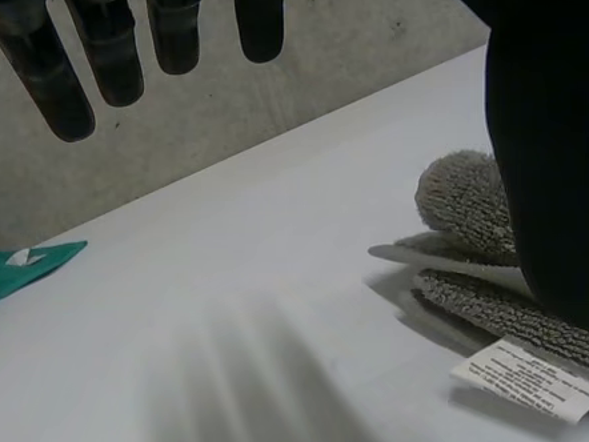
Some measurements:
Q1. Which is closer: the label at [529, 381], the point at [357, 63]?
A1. the label at [529, 381]

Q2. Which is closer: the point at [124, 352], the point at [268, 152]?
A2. the point at [124, 352]

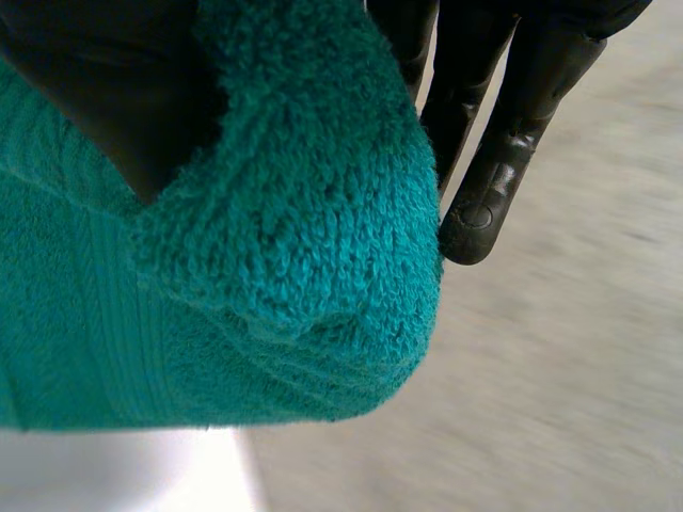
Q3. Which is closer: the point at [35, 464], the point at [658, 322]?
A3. the point at [35, 464]

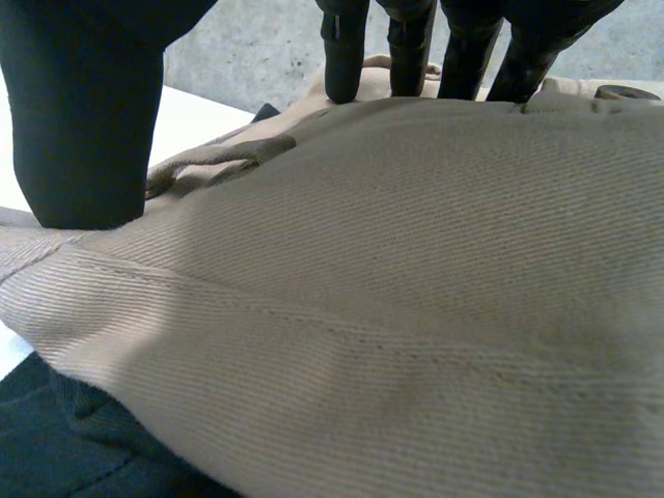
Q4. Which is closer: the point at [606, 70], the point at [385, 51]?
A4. the point at [606, 70]

